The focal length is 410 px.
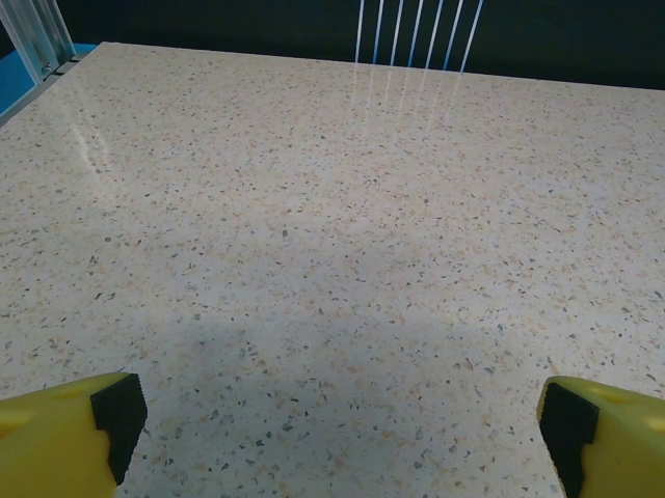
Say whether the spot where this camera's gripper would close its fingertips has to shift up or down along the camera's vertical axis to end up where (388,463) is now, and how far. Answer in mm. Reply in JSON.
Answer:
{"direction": "down", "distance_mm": 49}

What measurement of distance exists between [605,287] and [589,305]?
0.75 inches

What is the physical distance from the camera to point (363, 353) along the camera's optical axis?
0.616 feet

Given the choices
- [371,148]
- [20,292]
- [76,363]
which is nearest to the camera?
[76,363]

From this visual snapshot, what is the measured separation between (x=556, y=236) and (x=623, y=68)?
11.65 inches

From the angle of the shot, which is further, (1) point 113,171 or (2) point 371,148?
(2) point 371,148

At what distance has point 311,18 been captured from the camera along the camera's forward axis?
398mm

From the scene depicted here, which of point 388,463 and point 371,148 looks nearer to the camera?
point 388,463

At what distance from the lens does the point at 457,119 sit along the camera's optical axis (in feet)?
1.110

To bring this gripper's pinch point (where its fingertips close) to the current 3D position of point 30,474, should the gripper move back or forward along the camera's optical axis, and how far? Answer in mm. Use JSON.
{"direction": "back", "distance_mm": 31}

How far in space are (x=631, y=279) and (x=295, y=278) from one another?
0.190m

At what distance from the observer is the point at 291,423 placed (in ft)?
0.540

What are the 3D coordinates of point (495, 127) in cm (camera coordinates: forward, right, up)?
(33.4, 13.5, 10.1)

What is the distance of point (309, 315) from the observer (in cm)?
20.0

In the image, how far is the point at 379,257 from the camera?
22.9 centimetres

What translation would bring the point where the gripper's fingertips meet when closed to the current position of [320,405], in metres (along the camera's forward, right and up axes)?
(0.077, -0.006, -0.032)

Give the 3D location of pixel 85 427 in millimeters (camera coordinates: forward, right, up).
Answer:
(75, -46, -34)

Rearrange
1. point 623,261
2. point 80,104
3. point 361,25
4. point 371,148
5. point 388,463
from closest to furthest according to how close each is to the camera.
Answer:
point 388,463
point 623,261
point 371,148
point 80,104
point 361,25

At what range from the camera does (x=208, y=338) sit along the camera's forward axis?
0.618ft

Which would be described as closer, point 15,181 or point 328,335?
point 328,335

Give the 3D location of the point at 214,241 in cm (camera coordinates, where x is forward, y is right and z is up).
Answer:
(23.0, -6.7, 0.4)

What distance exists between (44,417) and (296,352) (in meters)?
0.123

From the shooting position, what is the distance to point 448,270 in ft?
0.737

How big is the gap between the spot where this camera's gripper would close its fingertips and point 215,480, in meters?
0.089

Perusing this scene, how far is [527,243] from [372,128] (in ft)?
0.489

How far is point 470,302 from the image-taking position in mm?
211

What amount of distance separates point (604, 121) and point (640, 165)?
64 millimetres
